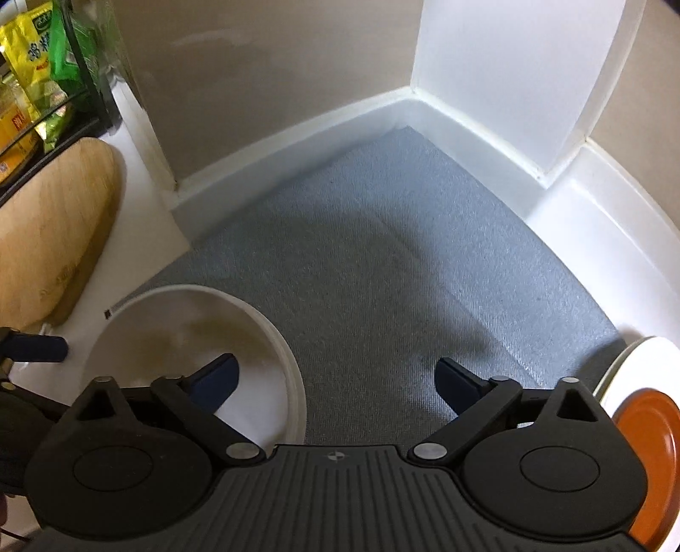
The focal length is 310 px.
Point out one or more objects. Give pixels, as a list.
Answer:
- white plate (637, 360)

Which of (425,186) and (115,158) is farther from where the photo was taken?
(115,158)

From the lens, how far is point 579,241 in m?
0.240

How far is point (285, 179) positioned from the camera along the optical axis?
0.228 metres

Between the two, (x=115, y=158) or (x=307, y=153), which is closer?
(x=307, y=153)

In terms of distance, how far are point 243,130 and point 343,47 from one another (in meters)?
0.092

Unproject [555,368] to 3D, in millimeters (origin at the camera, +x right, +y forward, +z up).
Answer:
(148, 173, -58)

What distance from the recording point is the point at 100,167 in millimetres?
251

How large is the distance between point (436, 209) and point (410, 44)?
0.483 feet

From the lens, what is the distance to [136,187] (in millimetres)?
250

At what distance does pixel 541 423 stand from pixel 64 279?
1.003 feet

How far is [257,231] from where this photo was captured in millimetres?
213

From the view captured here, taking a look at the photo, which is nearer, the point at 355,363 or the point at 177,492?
the point at 177,492

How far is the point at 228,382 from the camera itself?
0.380 ft

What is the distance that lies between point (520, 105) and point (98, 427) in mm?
286

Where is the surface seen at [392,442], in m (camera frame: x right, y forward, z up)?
(0.030, 0.156, -0.086)

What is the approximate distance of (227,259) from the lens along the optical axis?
0.668 ft

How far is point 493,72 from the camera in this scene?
0.590 ft
